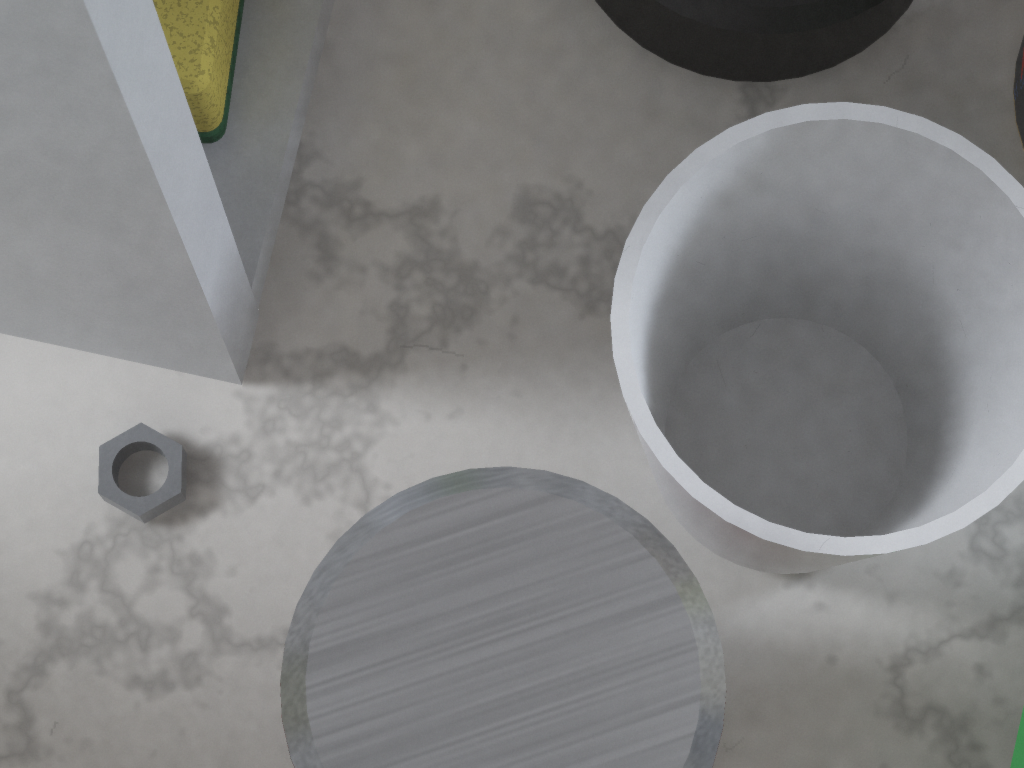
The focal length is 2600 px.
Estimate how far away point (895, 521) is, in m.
0.48
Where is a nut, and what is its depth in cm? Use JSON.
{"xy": [130, 446], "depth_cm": 50.7}
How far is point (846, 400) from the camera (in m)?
0.51
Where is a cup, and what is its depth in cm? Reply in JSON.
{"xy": [826, 336], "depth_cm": 51.5}
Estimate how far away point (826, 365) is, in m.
0.51
